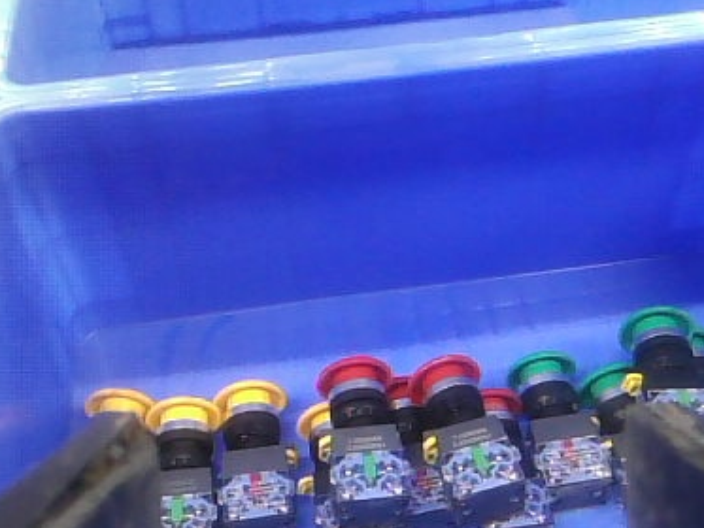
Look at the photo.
How far is the spot at (x=680, y=236) from me, looking through this camera? About 0.561 meters.
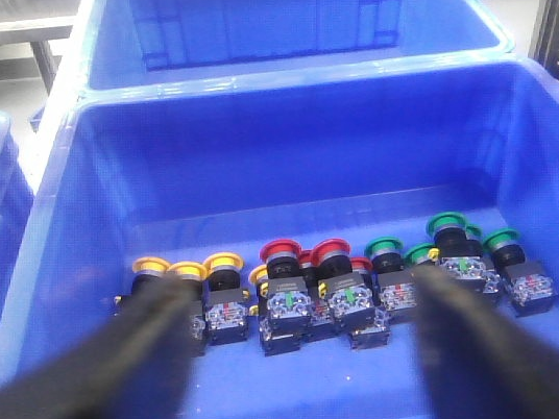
How far is the spot at (x=500, y=192) from me, looking through this camera? About 0.538 meters.
